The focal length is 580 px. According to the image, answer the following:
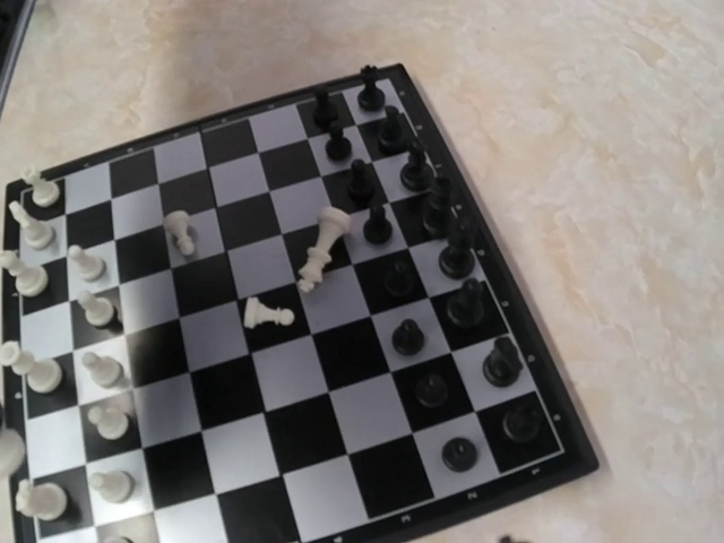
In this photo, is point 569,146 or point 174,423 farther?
point 569,146

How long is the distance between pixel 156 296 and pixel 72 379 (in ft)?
0.208

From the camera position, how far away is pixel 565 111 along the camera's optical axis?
37.2cm

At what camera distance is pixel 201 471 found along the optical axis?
0.260 metres

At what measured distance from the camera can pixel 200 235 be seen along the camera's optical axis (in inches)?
12.68

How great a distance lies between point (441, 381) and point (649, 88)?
0.906ft

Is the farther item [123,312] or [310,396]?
[123,312]

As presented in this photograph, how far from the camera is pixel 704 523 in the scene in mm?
247

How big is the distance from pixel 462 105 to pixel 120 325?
257 mm

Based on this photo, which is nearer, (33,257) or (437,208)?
(437,208)

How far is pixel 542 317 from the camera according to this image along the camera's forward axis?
30.4cm

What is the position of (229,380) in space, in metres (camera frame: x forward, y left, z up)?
(0.280, 0.063, -0.054)

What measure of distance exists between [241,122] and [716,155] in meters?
0.319

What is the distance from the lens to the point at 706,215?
32.8cm

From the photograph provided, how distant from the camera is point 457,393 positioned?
27.1 cm

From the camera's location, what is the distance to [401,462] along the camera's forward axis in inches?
10.13

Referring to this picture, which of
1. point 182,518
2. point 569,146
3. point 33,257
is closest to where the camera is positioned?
point 182,518

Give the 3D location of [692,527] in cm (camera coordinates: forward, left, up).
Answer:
(24.6, -16.5, -12.6)

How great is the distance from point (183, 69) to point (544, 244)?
11.47 inches

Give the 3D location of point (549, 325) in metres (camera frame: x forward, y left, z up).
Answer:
(0.302, -0.104, -0.029)

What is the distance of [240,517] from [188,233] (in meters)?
0.159

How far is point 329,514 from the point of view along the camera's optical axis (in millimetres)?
248

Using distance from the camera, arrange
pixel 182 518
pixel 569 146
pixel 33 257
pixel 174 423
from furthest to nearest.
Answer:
pixel 569 146
pixel 33 257
pixel 174 423
pixel 182 518
